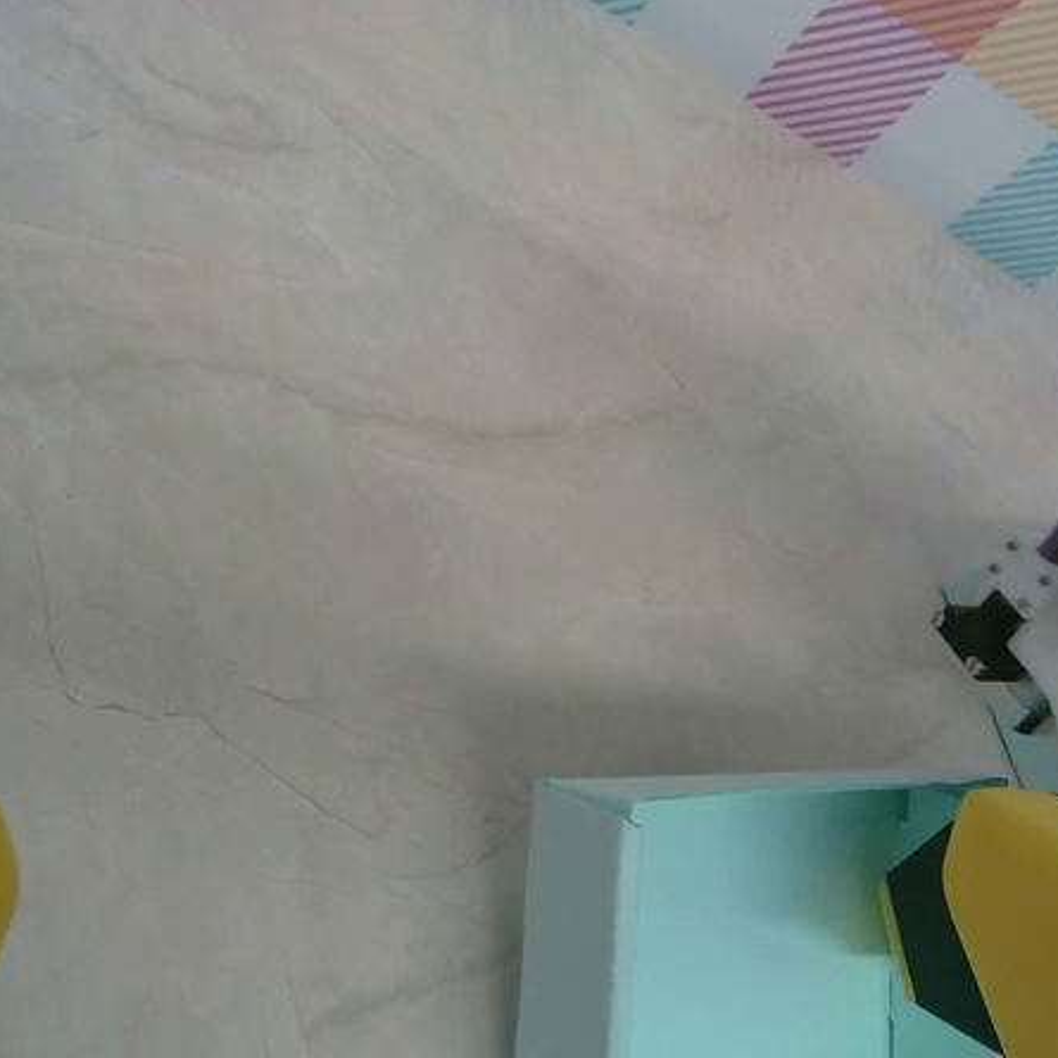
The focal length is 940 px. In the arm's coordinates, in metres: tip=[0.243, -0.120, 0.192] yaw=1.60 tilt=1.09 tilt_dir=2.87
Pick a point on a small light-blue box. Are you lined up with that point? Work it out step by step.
Small light-blue box: pixel (704, 909)
Where the gripper would land if lowered straight down: (122, 974)
Offset right in the image: about 0.155 m
Offset up in the image: about 0.018 m
Image right, in the arm's axes = (cos(yaw), sin(yaw)) = (cos(1.60), sin(1.60)) = (-0.029, 1.000)
Image up, in the arm's axes = (-sin(yaw), cos(yaw)) = (-1.000, -0.029)
Move = offset right * image right + offset up * image up = 0.155 * (-0.029, 1.000) + 0.018 * (-1.000, -0.029) = (-0.022, 0.154) m
Target = tip + move = (0.243, -0.120) + (-0.022, 0.154) = (0.221, 0.034) m
Length of the move = sqrt((-0.022)^2 + 0.154^2) = 0.156 m
Lined up (within 0.02 m)? 0.156 >= 0.02, so no
